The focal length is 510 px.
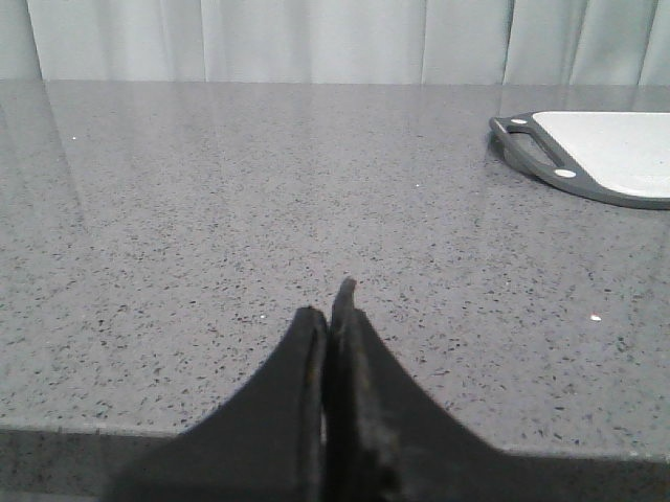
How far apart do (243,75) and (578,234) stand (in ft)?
1.86

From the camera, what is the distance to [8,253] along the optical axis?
1.001 ft

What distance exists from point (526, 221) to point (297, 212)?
0.498 feet

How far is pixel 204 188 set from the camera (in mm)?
392

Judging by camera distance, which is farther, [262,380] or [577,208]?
[577,208]

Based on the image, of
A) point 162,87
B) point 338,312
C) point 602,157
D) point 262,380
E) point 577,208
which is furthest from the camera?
point 162,87

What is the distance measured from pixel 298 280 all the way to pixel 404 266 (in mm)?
60

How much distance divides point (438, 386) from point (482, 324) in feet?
0.16

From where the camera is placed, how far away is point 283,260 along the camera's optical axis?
0.967ft

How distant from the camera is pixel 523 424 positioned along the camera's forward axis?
0.618ft

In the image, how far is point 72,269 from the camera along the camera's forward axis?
0.29 meters

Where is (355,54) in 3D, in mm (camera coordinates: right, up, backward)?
(28, 247, -736)

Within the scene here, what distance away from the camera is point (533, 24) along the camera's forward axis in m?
0.69

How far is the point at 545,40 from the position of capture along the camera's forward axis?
0.70 metres

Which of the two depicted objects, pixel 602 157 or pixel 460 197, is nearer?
pixel 460 197

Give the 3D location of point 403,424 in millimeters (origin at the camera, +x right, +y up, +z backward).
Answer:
(9, -27, -72)

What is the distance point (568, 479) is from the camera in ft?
0.58

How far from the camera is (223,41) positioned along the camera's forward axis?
2.412 feet

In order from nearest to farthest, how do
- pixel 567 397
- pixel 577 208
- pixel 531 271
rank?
pixel 567 397 < pixel 531 271 < pixel 577 208

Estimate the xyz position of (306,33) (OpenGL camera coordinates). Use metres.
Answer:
(-0.042, 0.275, -0.730)

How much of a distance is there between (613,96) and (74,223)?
0.64 m

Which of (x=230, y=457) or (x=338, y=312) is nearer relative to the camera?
(x=230, y=457)
